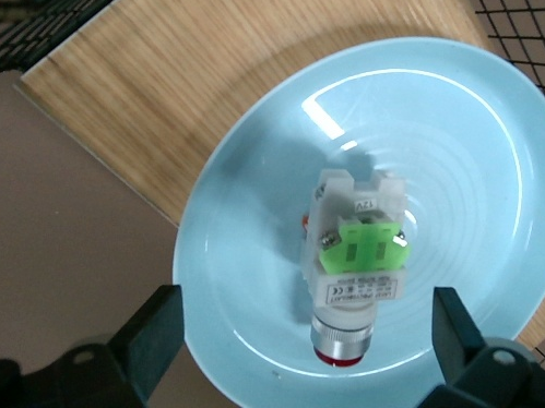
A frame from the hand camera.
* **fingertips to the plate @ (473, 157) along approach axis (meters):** 0.04
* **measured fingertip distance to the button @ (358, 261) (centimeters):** 3
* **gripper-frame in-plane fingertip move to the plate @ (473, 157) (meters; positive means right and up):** (0.08, 0.06)
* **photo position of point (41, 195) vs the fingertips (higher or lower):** higher
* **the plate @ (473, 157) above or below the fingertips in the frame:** above
